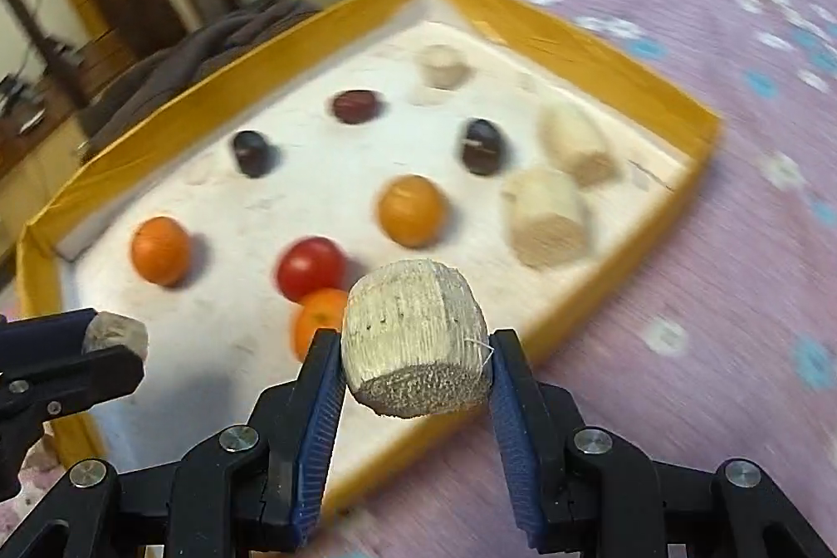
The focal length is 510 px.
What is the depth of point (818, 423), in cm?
14.2
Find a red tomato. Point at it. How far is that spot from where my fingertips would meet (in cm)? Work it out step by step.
Where the fingertips would meet: pixel (413, 351), depth: about 12.9 cm
Red tomato: pixel (310, 266), depth: about 20.8 cm
Forward = object depth - fingertip depth = 20.8 - 12.9 = 7.9 cm
Right of the fingertips: about -4.2 cm
Down from the fingertips: about -1.4 cm
Straight-line distance = sqrt(forward^2 + right^2 + down^2) = sqrt(7.9^2 + (-4.2)^2 + (-1.4)^2) = 9.1 cm
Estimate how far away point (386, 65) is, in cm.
32.1
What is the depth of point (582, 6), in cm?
34.7
